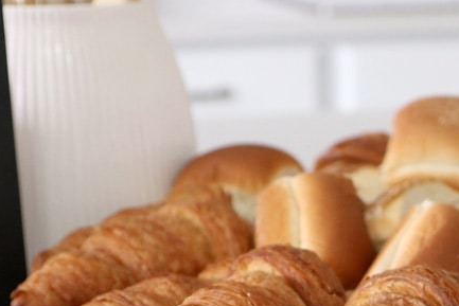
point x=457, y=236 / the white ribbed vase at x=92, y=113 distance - 9.5 inches
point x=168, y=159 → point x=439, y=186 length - 6.3 inches
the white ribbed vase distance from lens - 41.2 inches
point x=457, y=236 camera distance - 37.0 inches
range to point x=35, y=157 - 40.7 inches
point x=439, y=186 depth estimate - 42.2 inches
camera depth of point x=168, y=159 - 43.1 inches
